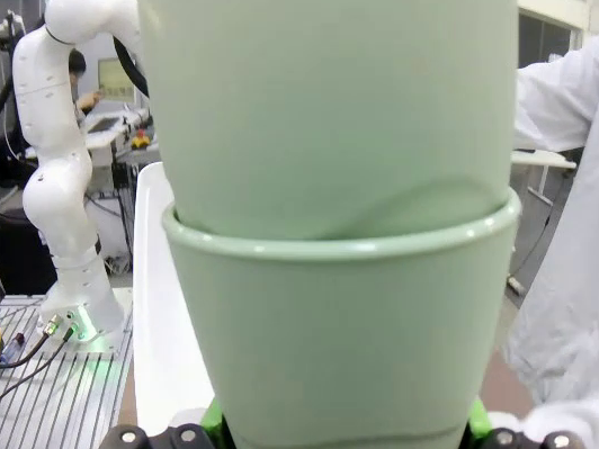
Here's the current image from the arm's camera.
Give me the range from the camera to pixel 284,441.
Depth: 7.8 cm.
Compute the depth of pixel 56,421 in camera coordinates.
Roughly 60.2 cm.
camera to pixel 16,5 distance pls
Estimated at 326.1 cm.
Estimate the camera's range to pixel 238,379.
It's about 7.6 cm away.
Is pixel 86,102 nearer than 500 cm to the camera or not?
Yes.
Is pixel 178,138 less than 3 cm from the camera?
No.
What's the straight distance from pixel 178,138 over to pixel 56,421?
79.1 cm or so.
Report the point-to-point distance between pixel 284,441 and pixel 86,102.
~301.4 cm
